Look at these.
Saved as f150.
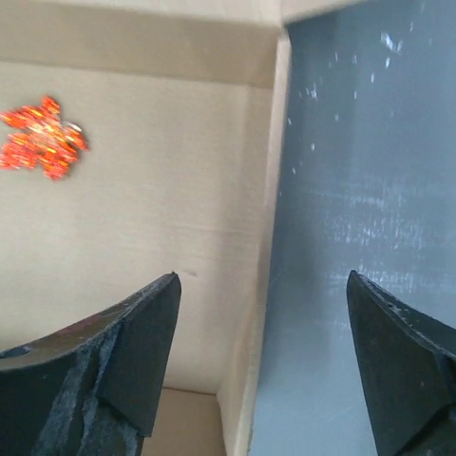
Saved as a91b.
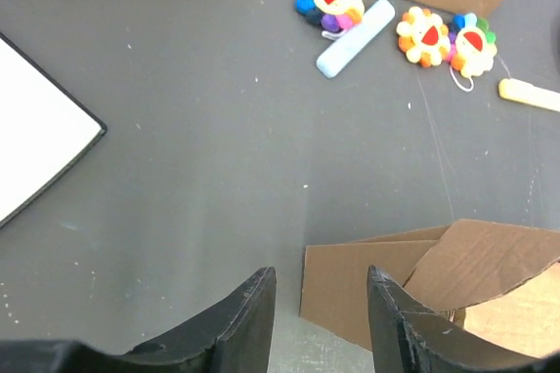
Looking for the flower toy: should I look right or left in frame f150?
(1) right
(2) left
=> (2)
